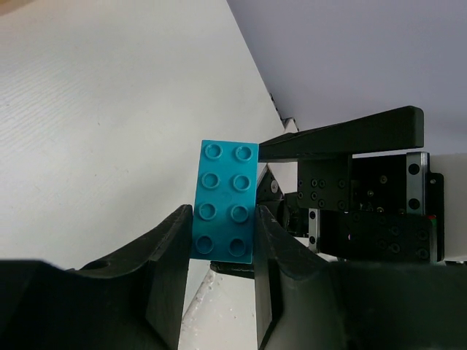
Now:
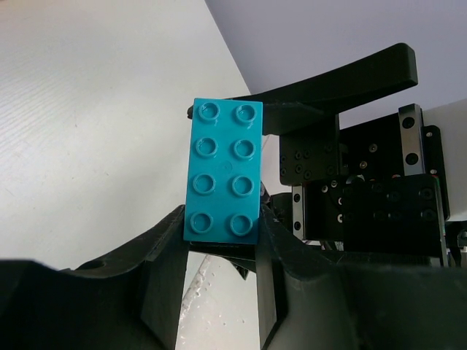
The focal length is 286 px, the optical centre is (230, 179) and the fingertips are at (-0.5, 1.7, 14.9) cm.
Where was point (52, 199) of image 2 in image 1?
[76, 195]
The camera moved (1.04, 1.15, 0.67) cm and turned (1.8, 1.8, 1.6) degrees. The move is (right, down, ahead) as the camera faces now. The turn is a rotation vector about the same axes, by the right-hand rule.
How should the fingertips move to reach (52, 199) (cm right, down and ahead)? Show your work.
Same point in image 1: (76, 195)
Lens distortion: small, but the parallax is too slight for a reliable depth
Estimated depth ~ 30.7 cm
Right of the camera ~ -19.4 cm
Down from the camera ~ 2.2 cm
Offset = (right, down, depth) - fingertips = (-19.4, 2.2, 30.7) - (-0.5, 1.7, 14.9) = (-18.9, 0.5, 15.8) cm
If I closed now, would that point be between the fingertips? no
